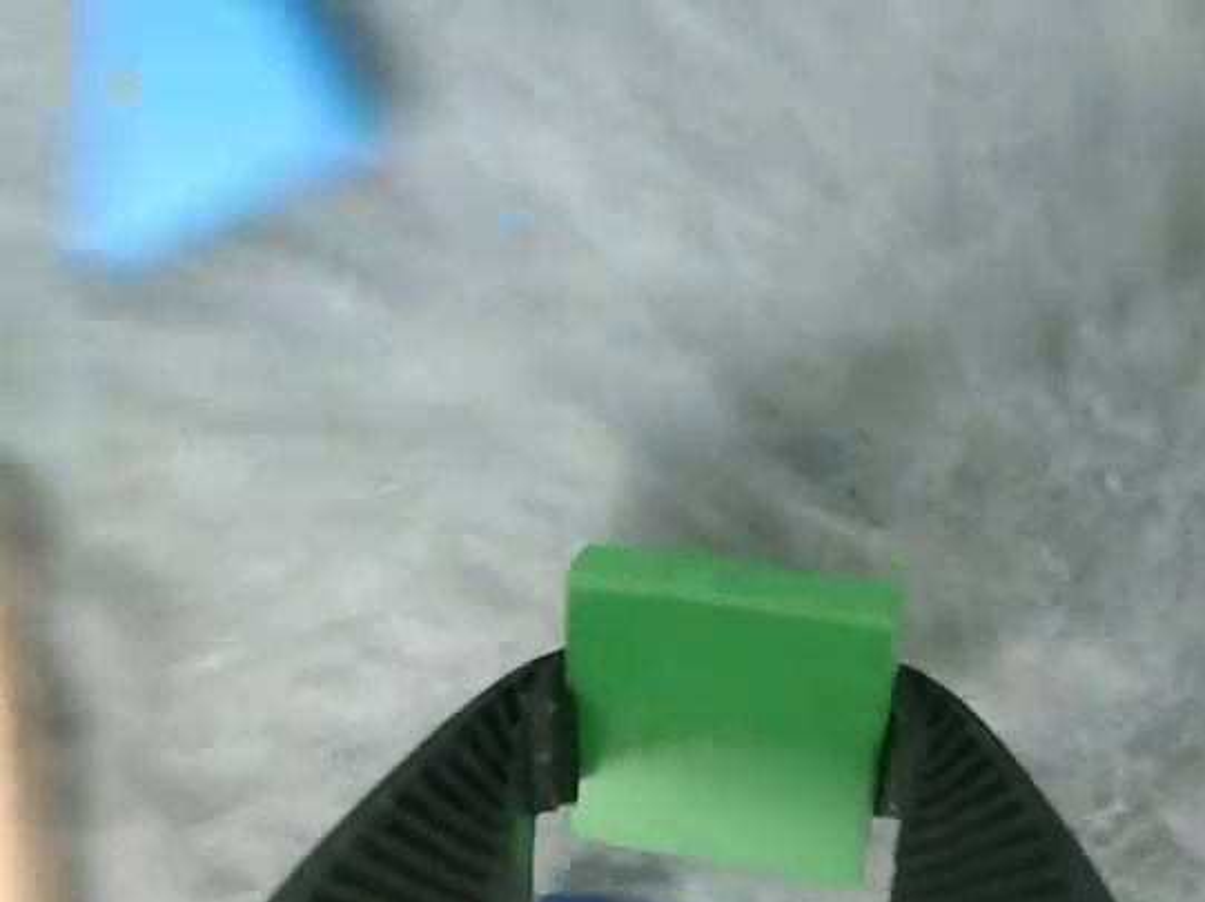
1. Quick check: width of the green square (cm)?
about 4 centimeters
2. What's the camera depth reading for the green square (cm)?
about 11 centimeters
